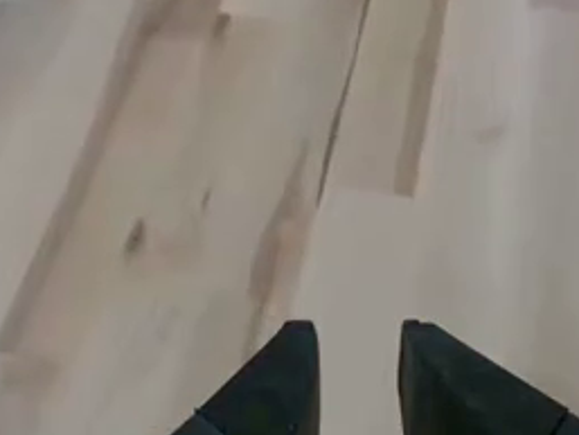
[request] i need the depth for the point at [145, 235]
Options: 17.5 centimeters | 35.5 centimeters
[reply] 35.5 centimeters
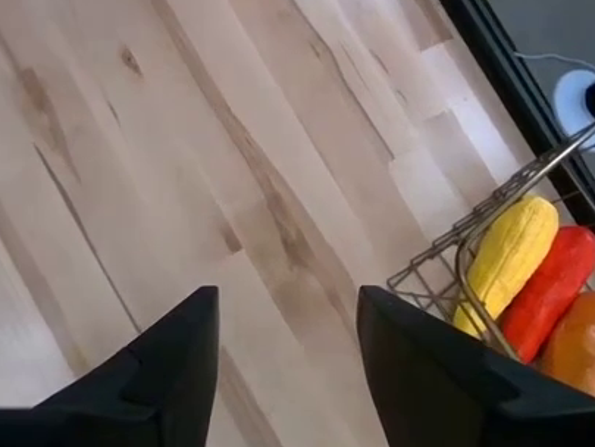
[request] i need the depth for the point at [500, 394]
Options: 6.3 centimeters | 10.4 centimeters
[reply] 6.3 centimeters
